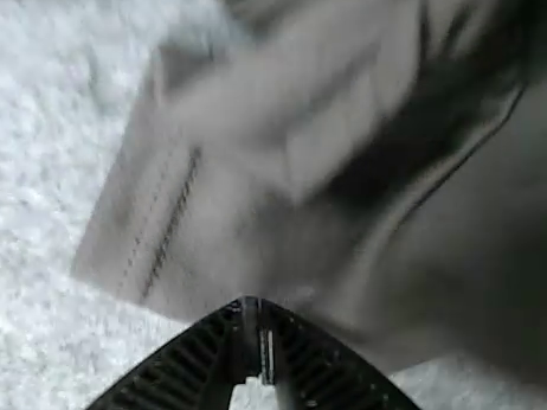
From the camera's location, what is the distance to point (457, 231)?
13.0 centimetres

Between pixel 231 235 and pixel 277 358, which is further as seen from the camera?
pixel 231 235

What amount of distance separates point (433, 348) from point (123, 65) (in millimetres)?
104

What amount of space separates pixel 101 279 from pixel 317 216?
0.190ft

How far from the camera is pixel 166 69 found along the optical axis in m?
0.124

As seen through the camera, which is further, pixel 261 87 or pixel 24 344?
pixel 24 344

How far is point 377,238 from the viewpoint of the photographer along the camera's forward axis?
13.3 centimetres

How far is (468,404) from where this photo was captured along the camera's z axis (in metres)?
0.147

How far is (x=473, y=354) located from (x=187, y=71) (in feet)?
0.332

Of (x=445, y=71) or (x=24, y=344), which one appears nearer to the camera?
(x=445, y=71)

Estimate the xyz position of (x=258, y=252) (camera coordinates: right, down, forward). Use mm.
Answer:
(-4, 12, 136)

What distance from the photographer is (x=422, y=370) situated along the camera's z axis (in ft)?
0.474

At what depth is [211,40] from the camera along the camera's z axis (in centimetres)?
12.2

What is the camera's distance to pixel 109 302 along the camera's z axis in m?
0.141

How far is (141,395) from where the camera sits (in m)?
0.094

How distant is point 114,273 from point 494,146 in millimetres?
98

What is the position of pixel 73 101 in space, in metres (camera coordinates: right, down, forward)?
(-0.046, -0.024, 0.127)

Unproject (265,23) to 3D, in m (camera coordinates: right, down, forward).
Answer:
(-0.002, -0.040, 0.121)

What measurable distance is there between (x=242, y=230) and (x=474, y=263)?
2.28 inches

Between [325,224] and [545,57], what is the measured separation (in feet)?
0.203

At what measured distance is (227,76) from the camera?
12.4 centimetres
